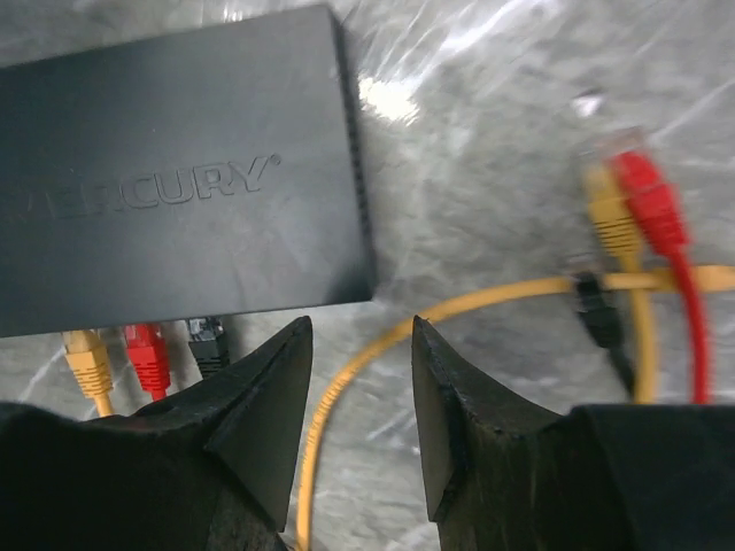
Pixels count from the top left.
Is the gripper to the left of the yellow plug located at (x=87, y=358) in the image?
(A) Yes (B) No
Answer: (B)
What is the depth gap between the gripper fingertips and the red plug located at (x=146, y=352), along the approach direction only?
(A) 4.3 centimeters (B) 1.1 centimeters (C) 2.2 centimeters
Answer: (B)
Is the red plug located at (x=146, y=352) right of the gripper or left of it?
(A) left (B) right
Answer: (A)
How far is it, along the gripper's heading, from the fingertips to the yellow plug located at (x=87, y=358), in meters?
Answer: 0.011 meters.
